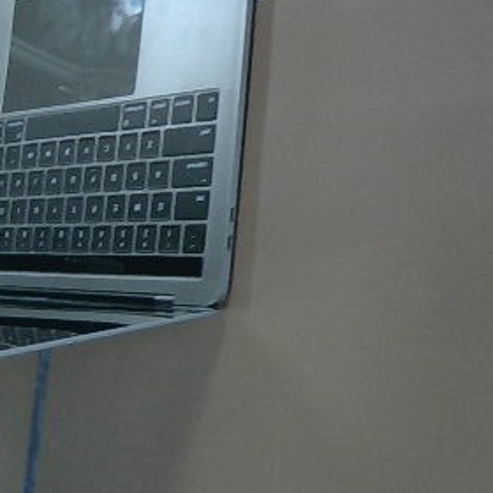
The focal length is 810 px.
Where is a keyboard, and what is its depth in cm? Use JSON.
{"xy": [94, 189], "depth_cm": 49.6}
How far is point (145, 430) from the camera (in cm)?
45.2
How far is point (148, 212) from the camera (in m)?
0.466
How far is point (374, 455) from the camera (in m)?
0.370
